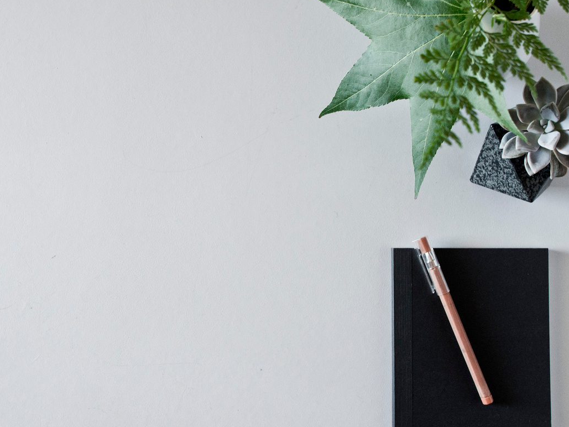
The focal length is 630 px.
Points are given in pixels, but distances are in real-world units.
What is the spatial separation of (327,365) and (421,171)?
0.85 feet

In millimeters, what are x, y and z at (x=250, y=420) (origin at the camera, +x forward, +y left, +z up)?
(693, 39, -229)

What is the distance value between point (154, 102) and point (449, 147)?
0.34 metres

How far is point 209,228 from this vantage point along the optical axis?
0.70 m

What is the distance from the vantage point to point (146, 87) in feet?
2.32

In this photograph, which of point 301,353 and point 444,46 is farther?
point 301,353

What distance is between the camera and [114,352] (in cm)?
69

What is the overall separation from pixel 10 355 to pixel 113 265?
0.51 ft

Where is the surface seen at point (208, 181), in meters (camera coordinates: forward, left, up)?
(0.70, 0.09, 0.04)

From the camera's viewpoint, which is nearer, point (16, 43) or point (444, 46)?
point (444, 46)

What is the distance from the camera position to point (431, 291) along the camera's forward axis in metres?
0.69

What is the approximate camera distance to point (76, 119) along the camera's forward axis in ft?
2.31

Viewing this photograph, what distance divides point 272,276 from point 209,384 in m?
0.14

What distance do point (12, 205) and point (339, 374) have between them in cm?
41

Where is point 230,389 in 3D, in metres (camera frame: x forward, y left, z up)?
(0.69, 0.06, -0.20)

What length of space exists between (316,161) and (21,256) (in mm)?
350

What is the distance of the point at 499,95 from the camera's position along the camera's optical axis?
21.2 inches

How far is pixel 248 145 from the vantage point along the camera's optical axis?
0.71 metres

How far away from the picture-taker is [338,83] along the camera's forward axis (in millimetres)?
714

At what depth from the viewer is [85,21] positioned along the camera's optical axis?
0.71 metres
